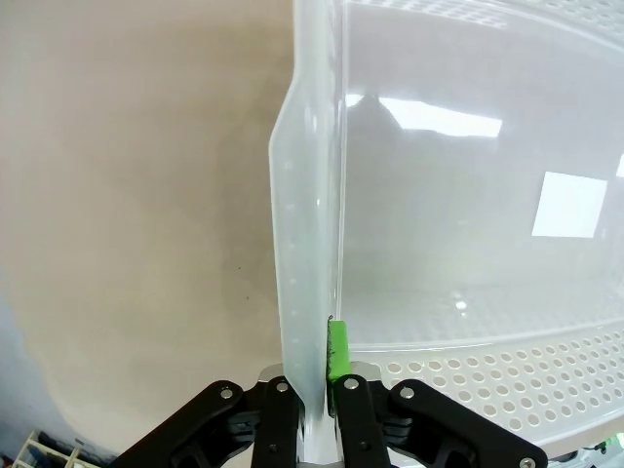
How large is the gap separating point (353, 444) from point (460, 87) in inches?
5.56

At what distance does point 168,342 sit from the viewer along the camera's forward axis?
20.0cm

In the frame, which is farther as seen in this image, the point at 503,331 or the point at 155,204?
the point at 503,331

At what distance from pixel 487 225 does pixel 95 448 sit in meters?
0.412

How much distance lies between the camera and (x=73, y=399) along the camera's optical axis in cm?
24.0

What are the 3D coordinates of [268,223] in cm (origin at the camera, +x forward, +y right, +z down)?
(16.5, -2.0, -0.7)

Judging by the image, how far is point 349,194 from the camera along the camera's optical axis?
15.8cm

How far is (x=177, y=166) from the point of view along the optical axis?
6.04 inches

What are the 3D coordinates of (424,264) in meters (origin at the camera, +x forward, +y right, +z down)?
(0.172, 0.057, 0.013)

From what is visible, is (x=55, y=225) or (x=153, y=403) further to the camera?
(x=153, y=403)

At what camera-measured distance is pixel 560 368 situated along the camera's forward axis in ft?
0.549

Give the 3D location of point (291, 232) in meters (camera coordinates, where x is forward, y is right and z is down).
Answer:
(0.088, -0.005, -0.002)

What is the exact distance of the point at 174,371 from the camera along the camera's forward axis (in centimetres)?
21.2

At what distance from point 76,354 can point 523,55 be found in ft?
1.087

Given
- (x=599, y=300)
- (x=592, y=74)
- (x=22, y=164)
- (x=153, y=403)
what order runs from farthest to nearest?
(x=153, y=403) → (x=599, y=300) → (x=22, y=164) → (x=592, y=74)

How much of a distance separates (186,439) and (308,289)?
53 mm

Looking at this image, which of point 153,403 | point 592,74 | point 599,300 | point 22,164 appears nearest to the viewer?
point 592,74

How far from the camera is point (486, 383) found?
6.72 inches

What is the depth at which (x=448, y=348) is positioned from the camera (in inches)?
7.60

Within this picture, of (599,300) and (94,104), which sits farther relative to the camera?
(599,300)

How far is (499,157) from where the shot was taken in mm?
147

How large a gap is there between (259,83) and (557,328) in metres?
0.229

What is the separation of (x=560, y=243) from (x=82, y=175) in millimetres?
262
